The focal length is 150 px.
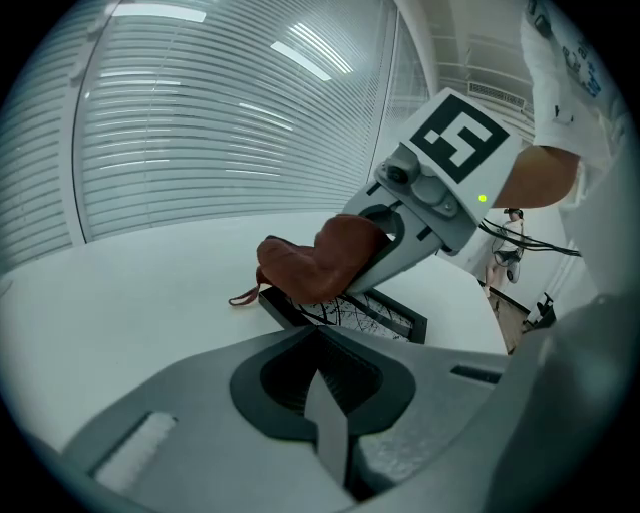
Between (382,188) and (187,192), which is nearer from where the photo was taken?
(382,188)

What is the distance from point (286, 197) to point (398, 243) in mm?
478

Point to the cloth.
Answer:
(314, 265)

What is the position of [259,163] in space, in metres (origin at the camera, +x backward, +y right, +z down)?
(-0.392, -0.182, -0.279)

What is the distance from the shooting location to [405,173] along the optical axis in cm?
9.9

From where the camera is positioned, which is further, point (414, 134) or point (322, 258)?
point (322, 258)

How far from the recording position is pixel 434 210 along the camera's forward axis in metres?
0.098

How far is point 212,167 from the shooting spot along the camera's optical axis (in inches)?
12.18

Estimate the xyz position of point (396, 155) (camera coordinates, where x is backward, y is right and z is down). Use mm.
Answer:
(-101, 62, -82)

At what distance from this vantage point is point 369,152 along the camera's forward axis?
737mm

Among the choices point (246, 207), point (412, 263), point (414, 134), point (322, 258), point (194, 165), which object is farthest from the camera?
point (246, 207)

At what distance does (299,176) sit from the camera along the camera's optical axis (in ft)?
1.692

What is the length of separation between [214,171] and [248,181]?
101 millimetres

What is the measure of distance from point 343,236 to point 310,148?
1.685 feet

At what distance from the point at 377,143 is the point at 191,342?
1.059m

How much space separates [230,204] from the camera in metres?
0.383

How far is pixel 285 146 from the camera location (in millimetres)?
422

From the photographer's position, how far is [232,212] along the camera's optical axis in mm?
396
